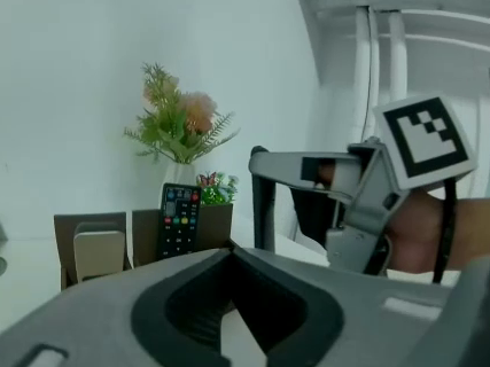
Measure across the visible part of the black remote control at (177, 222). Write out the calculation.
True span ≈ 4.8 cm
Opposite edges: (159, 221), (198, 225)
Span in the image = √((198 − 159)² + (225 − 221)²) = 39 px
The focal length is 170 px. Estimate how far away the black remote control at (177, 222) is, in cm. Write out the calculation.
Depth = focal length × true span ÷ span in the image = 170 × 4.8 ÷ 39 = 20.9 cm
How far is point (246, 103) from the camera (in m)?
0.596
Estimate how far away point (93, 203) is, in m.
0.319
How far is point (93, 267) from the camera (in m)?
0.113
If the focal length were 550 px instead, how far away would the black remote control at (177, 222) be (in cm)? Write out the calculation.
Depth = focal length × true span ÷ span in the image = 550 × 4.8 ÷ 39 = 67.7 cm
